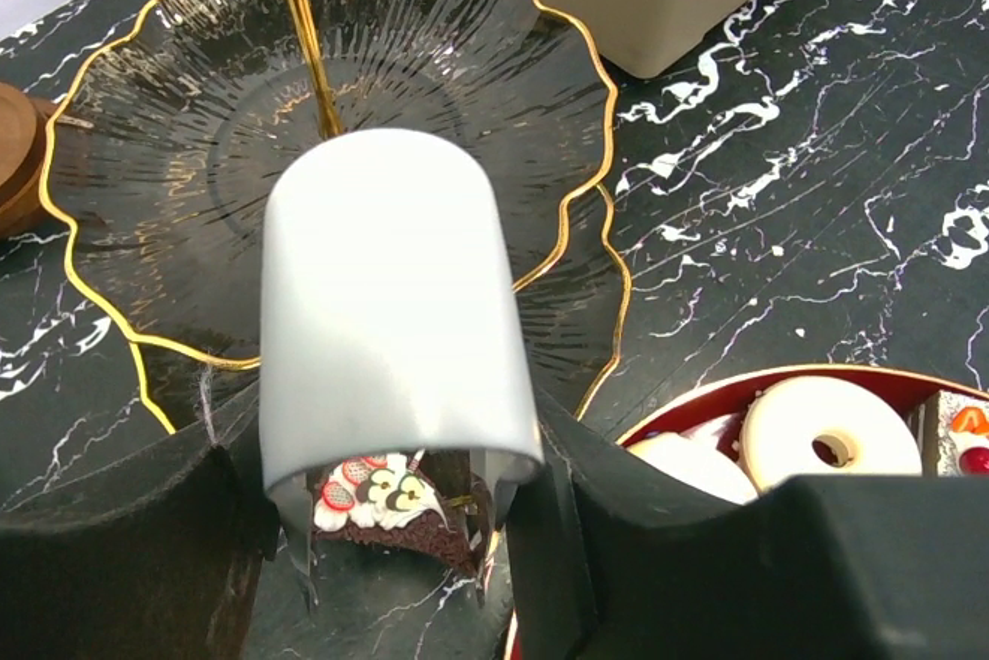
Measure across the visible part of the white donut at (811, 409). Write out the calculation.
Physical size ~ 6.7 cm
Edges: (742, 438), (902, 421)
Apparent size = sqrt((902 - 742)**2 + (438 - 421)**2) = 161 px
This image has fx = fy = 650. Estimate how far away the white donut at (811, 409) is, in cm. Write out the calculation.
Depth = focal length * physical size / apparent size = 650 * 6.7 / 161 = 27.0 cm
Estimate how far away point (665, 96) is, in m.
0.407
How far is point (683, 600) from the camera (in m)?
0.049
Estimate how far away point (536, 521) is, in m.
0.091
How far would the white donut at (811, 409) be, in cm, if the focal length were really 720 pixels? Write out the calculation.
Depth = focal length * physical size / apparent size = 720 * 6.7 / 161 = 30.0 cm
